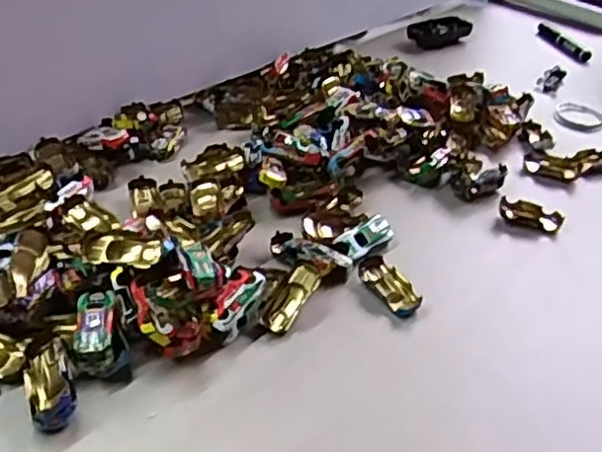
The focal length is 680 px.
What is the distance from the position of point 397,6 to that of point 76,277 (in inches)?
34.96

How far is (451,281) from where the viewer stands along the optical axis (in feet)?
1.961

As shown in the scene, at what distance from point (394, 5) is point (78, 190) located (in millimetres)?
776

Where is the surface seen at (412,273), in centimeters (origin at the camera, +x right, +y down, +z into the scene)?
(9.8, 4.2, 59.6)

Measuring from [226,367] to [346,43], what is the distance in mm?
622

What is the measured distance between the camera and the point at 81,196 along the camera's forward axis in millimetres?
623

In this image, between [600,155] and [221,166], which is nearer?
[221,166]

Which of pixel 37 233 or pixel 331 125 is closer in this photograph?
pixel 37 233

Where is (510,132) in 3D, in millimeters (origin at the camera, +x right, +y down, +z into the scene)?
(243, -108, 787)

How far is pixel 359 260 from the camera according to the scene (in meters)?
0.600

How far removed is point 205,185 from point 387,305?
0.207 metres

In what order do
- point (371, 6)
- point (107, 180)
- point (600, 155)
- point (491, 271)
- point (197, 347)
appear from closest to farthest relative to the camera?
point (197, 347), point (491, 271), point (107, 180), point (600, 155), point (371, 6)

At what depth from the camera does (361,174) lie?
72.1 centimetres

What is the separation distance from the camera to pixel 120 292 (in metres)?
0.513

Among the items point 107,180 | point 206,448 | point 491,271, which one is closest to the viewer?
point 206,448

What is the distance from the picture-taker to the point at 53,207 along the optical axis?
2.006ft

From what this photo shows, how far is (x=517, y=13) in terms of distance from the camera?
112.3cm

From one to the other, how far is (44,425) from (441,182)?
0.452 metres

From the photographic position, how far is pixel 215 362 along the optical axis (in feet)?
1.690

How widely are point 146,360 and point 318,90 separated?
1.418 feet

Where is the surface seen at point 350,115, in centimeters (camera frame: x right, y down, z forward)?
(5.2, -11.6, 71.7)

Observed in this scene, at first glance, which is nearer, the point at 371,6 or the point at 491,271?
the point at 491,271

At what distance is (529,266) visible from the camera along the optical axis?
2.093 feet
